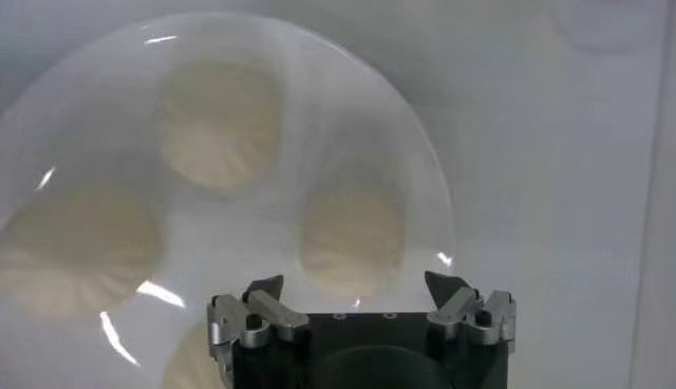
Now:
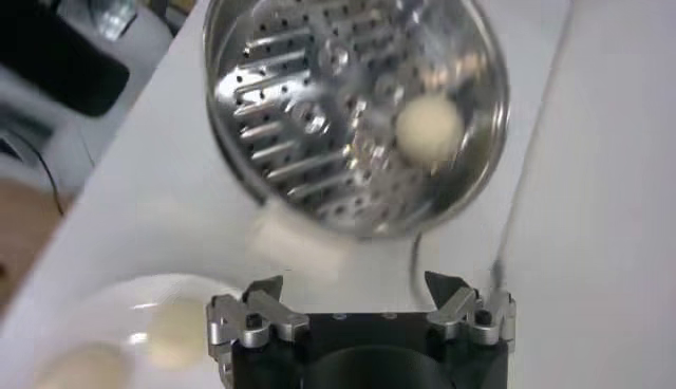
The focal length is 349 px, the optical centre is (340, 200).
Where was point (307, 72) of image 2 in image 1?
out of view
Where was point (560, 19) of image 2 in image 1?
out of view
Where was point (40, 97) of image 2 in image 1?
out of view
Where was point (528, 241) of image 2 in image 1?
out of view
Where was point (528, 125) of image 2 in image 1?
out of view
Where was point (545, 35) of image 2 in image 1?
out of view
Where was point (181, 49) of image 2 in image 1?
out of view
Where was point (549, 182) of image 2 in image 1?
out of view
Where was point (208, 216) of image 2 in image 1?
out of view
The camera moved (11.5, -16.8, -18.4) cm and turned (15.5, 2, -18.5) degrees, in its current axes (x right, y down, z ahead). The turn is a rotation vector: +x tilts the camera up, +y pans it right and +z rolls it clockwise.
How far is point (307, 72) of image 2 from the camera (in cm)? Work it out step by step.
Same point in image 1: out of view, so can't triangulate
Depth by eye ≈ 37.0 cm
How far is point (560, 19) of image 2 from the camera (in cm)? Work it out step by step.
Same point in image 1: out of view, so can't triangulate
Depth by eye ≈ 69.0 cm
